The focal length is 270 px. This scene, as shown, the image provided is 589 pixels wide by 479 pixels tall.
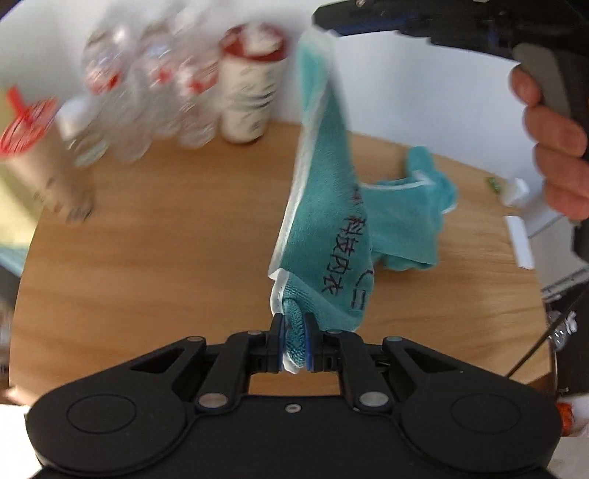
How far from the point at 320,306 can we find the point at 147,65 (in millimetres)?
328

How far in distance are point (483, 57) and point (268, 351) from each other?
0.481 metres

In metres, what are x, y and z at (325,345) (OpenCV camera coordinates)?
(0.012, 0.037, 0.100)

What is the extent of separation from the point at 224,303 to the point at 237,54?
273 mm

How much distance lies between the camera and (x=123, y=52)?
218mm

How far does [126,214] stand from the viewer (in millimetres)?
299

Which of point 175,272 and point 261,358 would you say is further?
point 175,272

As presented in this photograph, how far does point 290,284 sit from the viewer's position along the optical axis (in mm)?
140

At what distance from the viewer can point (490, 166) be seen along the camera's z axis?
489 mm

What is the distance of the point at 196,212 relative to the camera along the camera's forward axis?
0.318 meters

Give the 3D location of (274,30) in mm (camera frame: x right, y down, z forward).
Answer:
(-21, -241, 235)

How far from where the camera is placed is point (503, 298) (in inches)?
14.31

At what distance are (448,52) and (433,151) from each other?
0.720ft

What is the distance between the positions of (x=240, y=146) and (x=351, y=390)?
1.214 feet

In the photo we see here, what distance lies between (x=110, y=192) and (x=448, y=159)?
0.586 metres

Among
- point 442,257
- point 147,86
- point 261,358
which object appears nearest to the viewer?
point 261,358

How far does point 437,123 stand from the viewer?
16.28 inches

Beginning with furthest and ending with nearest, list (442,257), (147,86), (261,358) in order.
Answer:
(442,257)
(147,86)
(261,358)

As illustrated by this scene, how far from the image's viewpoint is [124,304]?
0.259m

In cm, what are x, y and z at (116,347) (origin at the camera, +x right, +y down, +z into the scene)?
(-19.1, 10.8, 23.9)

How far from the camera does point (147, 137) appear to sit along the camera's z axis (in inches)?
13.48

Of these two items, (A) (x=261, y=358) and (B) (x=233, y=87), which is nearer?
(A) (x=261, y=358)
